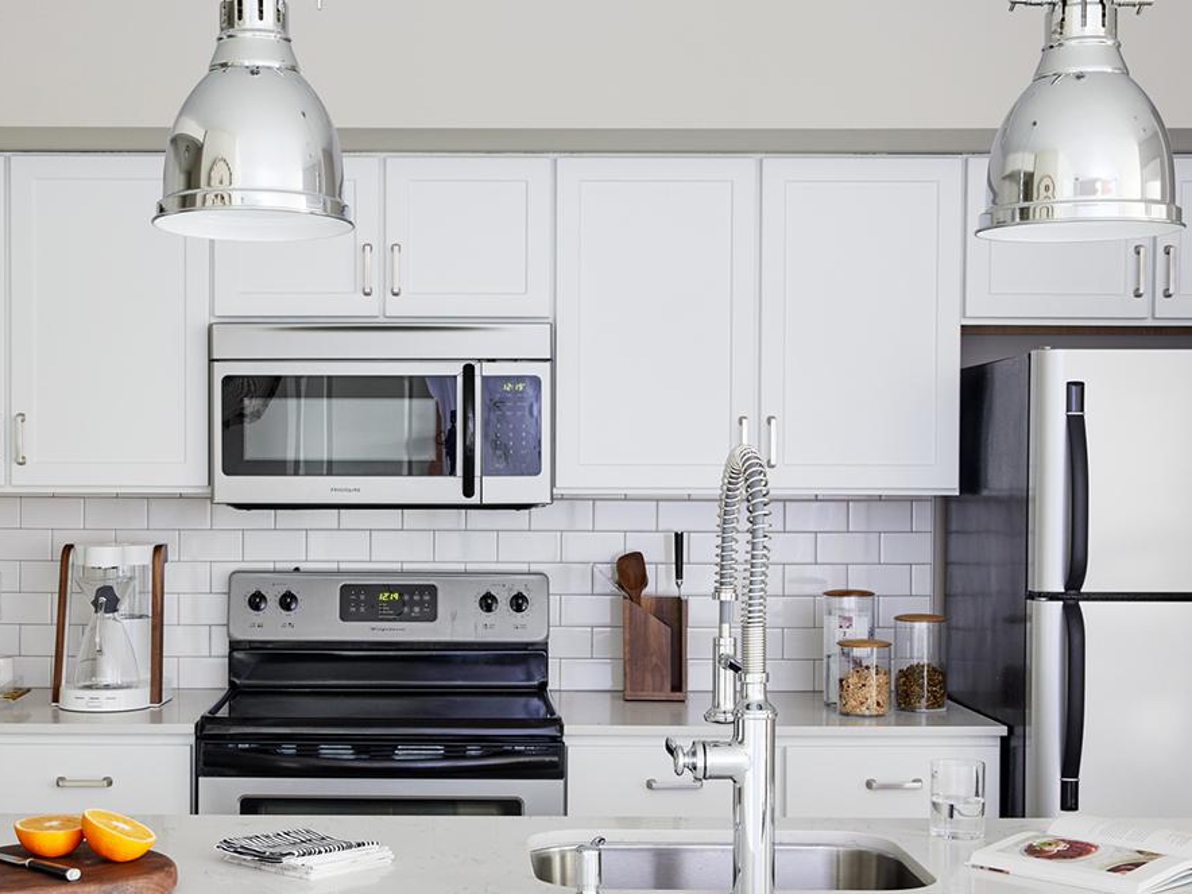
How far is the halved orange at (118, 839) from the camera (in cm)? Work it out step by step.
Edge pixels: (80, 819), (155, 844)
Real span ≈ 11.0 cm
Span in the image = √((155 - 80)² + (844 - 819)²) = 79 px
Focal length ≈ 1490 px
Distance = focal length × real span / span in the image = 1490 × 11.0 / 79 = 207.5 cm
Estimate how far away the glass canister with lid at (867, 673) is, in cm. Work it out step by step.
Edge pixels: (864, 638), (864, 717)
Real span ≈ 19.9 cm
Span in the image = 717 - 638 = 79 px
Distance = focal length × real span / span in the image = 1490 × 19.9 / 79 = 375.3 cm
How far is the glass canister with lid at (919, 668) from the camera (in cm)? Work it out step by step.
Edge pixels: (918, 612), (920, 712)
Real span ≈ 25.6 cm
Span in the image = √((920 - 918)² + (712 - 612)²) = 100 px
Distance = focal length × real span / span in the image = 1490 × 25.6 / 100 = 381.4 cm
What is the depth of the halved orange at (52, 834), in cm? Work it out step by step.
Edge pixels: (15, 836), (83, 836)
Real span ≈ 9.4 cm
Span in the image = 83 - 15 = 68 px
Distance = focal length × real span / span in the image = 1490 × 9.4 / 68 = 206.0 cm
